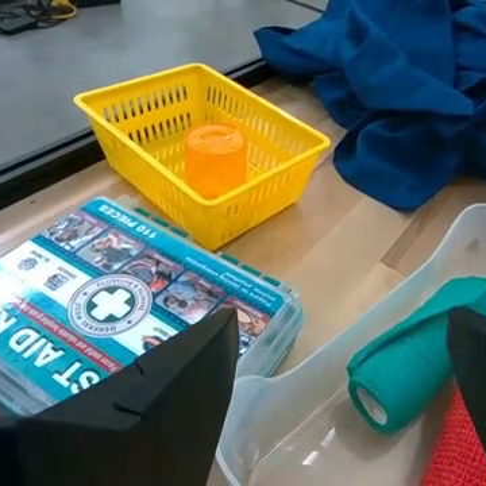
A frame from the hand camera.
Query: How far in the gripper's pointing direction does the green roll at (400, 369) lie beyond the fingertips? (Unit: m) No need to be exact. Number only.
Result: 0.08
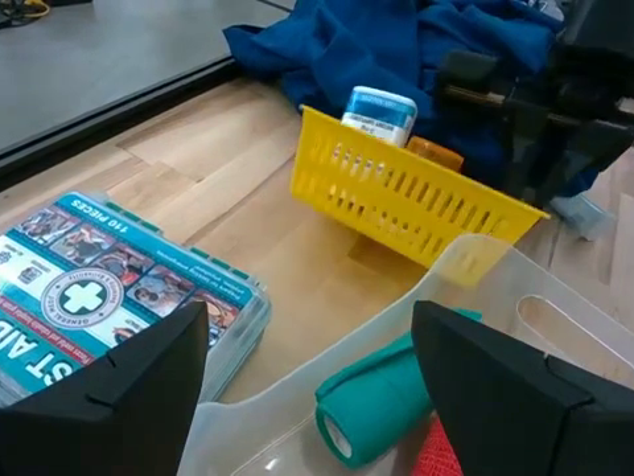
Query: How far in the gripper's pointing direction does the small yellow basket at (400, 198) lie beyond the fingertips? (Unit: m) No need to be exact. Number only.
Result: 0.15
